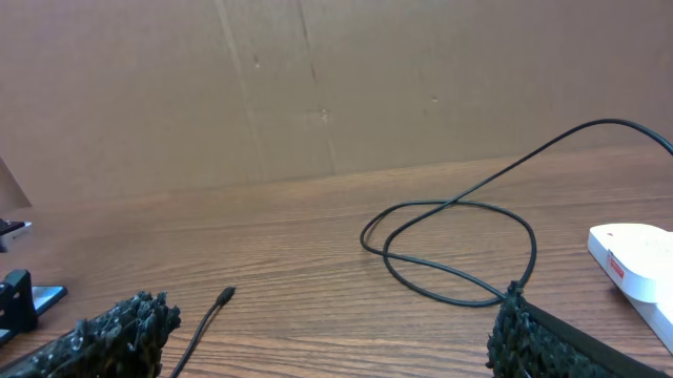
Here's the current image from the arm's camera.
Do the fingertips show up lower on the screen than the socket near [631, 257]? yes
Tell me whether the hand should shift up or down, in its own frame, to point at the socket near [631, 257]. down
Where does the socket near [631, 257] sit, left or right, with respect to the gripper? right
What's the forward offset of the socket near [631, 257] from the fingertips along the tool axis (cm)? 14.8 cm
